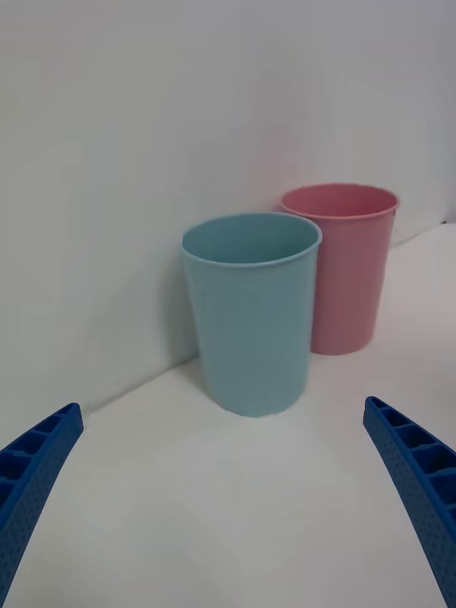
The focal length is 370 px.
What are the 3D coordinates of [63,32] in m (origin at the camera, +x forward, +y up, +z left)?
(0.345, 0.255, 0.153)

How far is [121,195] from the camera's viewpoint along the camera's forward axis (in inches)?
17.05

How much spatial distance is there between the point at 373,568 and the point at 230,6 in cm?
60.6

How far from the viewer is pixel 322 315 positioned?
54.1 cm

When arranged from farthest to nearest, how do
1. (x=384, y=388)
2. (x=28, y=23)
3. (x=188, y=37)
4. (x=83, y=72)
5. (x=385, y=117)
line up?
1. (x=385, y=117)
2. (x=384, y=388)
3. (x=188, y=37)
4. (x=83, y=72)
5. (x=28, y=23)

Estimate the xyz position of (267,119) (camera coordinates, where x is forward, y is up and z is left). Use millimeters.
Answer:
(520, 262, -57)

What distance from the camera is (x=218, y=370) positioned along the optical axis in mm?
462

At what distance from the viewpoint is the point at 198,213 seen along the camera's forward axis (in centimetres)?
50.7

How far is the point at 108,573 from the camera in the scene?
0.336 metres

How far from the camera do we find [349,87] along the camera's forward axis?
595mm

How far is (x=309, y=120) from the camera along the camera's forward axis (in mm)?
568

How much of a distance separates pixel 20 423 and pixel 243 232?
1.227 feet

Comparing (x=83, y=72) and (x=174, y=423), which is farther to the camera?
(x=174, y=423)

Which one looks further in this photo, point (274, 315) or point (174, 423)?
point (174, 423)

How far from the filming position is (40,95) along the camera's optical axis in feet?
1.150

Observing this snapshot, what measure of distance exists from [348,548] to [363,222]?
0.354m

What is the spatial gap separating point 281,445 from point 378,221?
0.989 feet
